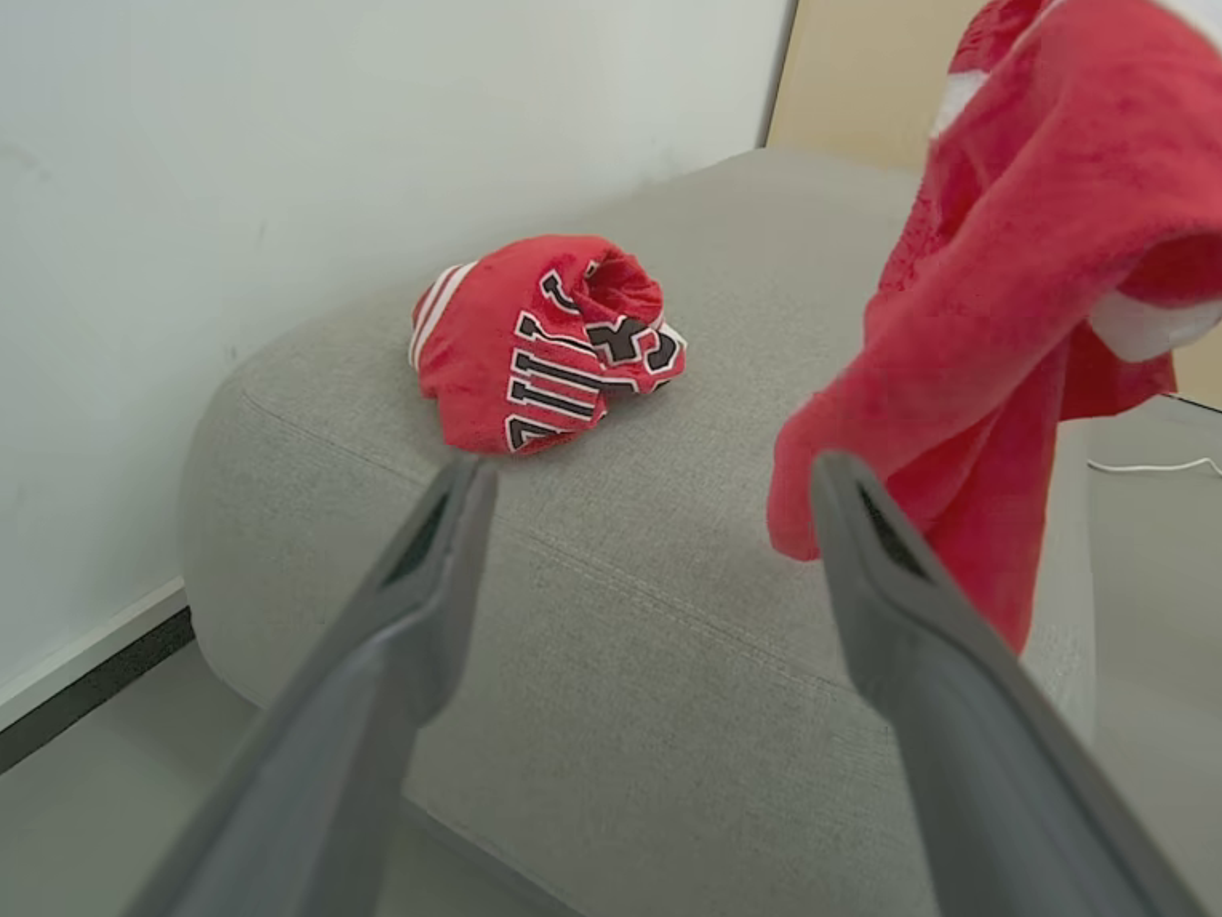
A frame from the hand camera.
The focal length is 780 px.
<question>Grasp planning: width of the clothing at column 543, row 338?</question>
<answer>Approximately 14.8 centimeters.</answer>
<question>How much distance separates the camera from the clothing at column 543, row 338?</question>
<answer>Approximately 40.1 centimeters.</answer>
